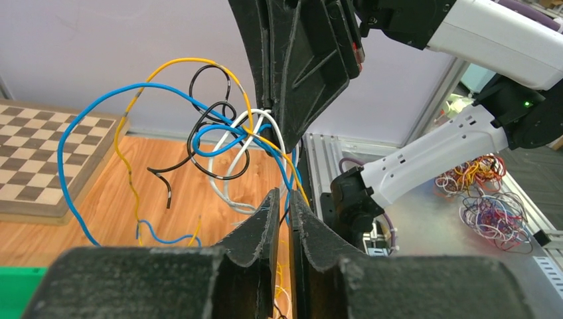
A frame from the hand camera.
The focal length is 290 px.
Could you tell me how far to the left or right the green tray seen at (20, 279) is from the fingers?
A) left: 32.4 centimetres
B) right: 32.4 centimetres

A)

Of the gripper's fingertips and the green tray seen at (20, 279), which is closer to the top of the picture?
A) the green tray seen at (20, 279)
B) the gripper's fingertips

B)

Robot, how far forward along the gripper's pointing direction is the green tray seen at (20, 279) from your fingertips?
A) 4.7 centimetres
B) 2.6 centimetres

B)

